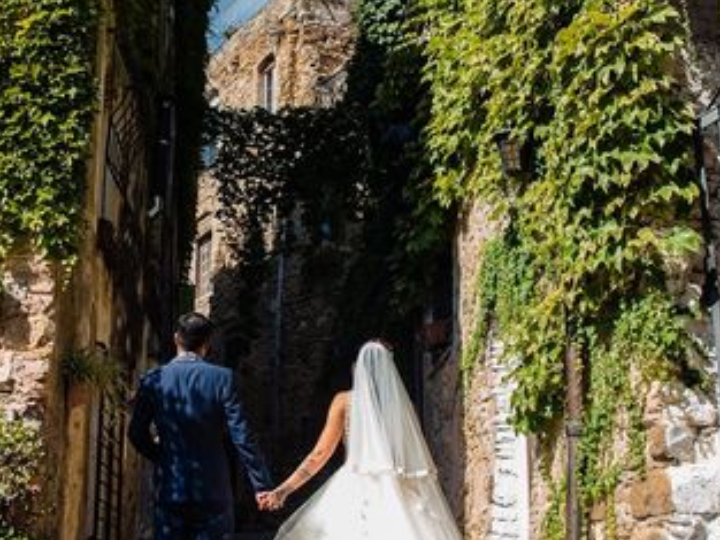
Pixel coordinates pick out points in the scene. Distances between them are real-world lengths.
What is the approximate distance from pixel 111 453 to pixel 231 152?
7624mm

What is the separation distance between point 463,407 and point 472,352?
3.30 feet

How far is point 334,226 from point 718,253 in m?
11.2

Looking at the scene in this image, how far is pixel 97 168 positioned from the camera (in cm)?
902

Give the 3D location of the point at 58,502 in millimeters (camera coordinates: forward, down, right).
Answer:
(8040, 1665, -2160)

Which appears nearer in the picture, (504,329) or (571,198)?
(571,198)

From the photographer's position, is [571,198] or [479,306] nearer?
[571,198]

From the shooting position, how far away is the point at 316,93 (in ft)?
71.7

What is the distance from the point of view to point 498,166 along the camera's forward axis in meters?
7.85

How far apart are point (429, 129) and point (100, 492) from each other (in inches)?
171

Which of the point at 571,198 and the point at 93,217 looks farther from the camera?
the point at 93,217

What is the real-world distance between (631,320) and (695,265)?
1.40 feet

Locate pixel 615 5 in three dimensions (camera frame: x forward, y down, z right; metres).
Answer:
(6.35, -1.46, 1.41)

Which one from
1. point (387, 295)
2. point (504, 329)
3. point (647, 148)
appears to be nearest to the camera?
point (647, 148)

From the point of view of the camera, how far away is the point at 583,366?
257 inches

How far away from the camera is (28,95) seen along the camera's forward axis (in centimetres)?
823

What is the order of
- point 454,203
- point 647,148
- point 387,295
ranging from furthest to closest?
point 387,295 > point 454,203 > point 647,148

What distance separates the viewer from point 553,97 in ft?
22.4

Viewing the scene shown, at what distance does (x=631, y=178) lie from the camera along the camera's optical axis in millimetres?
6005

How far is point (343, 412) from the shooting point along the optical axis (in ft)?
24.4

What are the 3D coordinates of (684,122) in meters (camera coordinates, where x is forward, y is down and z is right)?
(6.05, -0.77, 1.69)

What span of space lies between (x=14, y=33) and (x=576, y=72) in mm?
4305

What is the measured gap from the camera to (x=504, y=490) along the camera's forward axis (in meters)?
8.75
